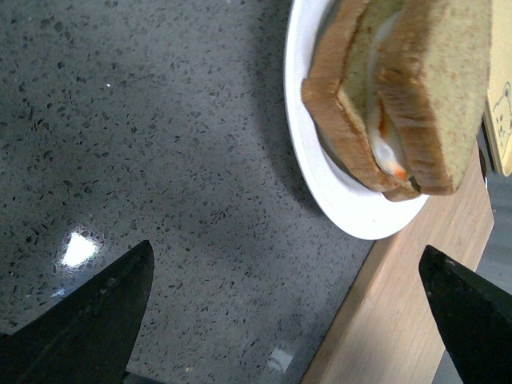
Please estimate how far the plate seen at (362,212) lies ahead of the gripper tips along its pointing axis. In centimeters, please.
Roughly 9 cm.
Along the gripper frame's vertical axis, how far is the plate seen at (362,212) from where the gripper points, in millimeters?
Down by 45 mm.
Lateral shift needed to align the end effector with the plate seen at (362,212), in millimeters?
Right by 59 mm.
